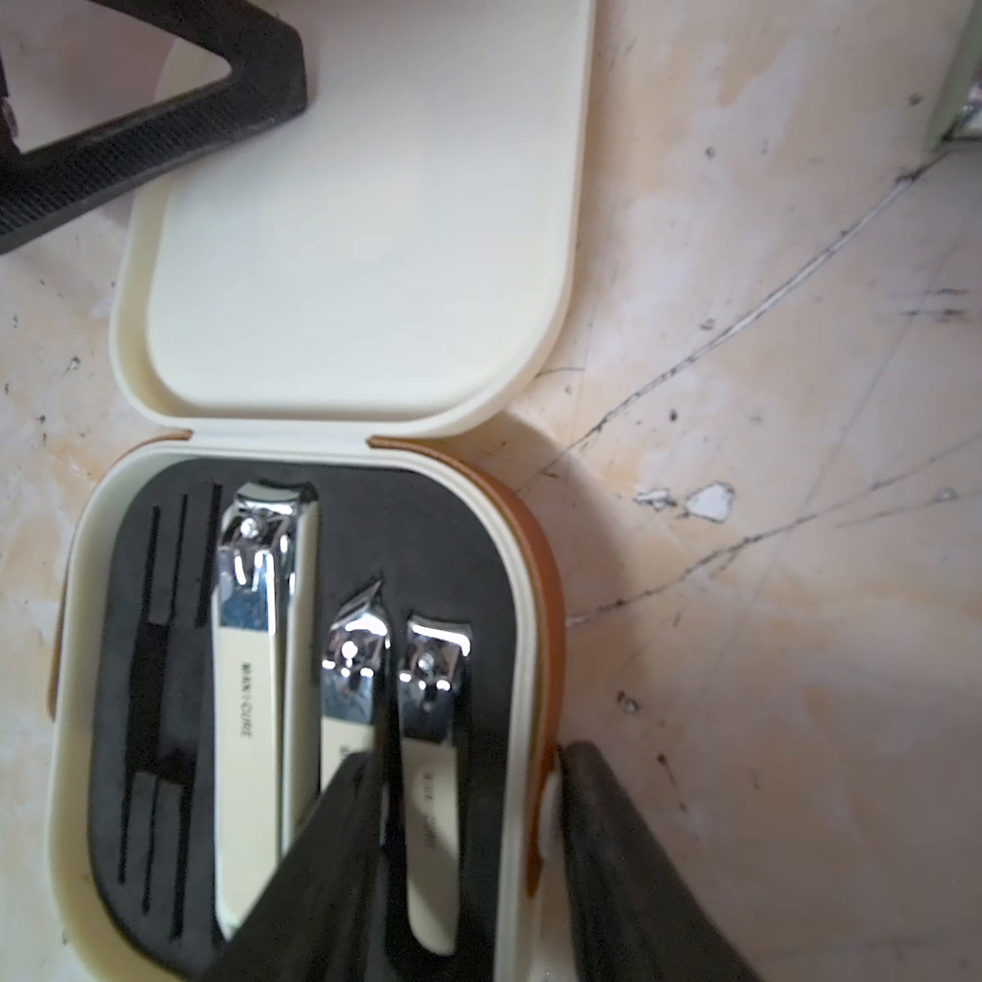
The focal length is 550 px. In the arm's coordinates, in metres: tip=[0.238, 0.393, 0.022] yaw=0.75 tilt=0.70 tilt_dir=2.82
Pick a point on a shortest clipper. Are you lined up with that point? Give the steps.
Shortest clipper: at (434, 680)
Going straight down, the gripper lands at: (459, 800)
Gap right in the image: about -0.001 m
Gap up in the image: about 0.020 m
Image right, in the arm's axes = (cos(yaw), sin(yaw)) = (cos(0.75), sin(0.75)) = (0.732, 0.682)
Image up, in the arm's axes = (-sin(yaw), cos(yaw)) = (-0.682, 0.732)
Move = gap right * image right + gap up * image up = -0.001 * (0.732, 0.682) + 0.020 * (-0.682, 0.732) = (-0.014, 0.014) m
Goal = tip + move = (0.238, 0.393) + (-0.014, 0.014) = (0.224, 0.407) m
Distance to move = sqrt((-0.014)^2 + 0.014^2) = 0.01980 m
Lined up (within 0.02 m)? 0.01980 < 0.02, so yes
